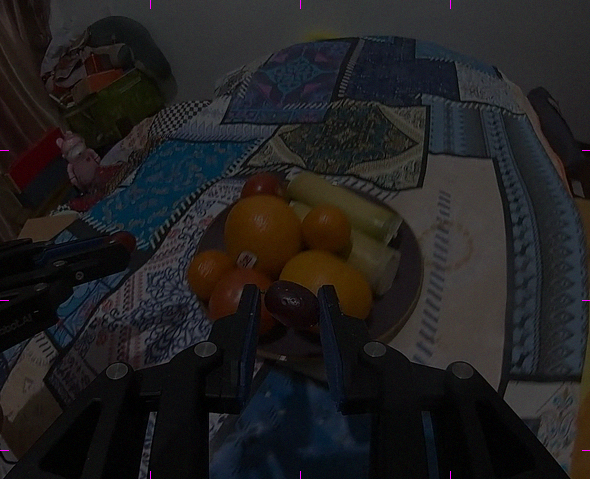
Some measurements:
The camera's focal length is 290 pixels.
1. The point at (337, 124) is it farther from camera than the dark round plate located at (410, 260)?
Yes.
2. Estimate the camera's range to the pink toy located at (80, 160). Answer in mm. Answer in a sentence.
In camera coordinates, the pink toy located at (80, 160) has a depth of 762 mm.
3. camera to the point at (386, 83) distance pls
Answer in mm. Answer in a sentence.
Relative to the camera, the point at (386, 83) sits at a depth of 433 mm.
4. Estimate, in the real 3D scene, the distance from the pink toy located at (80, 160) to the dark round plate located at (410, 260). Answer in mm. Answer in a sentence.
distance from the pink toy located at (80, 160) to the dark round plate located at (410, 260) is roughly 1018 mm
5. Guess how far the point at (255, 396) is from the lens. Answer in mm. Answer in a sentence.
The distance between the lens and the point at (255, 396) is 176 mm.
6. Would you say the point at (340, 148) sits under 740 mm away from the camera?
Yes.
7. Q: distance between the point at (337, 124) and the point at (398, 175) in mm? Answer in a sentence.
The vector from the point at (337, 124) to the point at (398, 175) has a length of 139 mm.
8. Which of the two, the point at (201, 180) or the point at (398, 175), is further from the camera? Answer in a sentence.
In terms of distance to the camera, between the point at (201, 180) and the point at (398, 175) the larger belongs to the point at (201, 180).
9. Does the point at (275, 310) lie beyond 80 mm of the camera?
Yes.
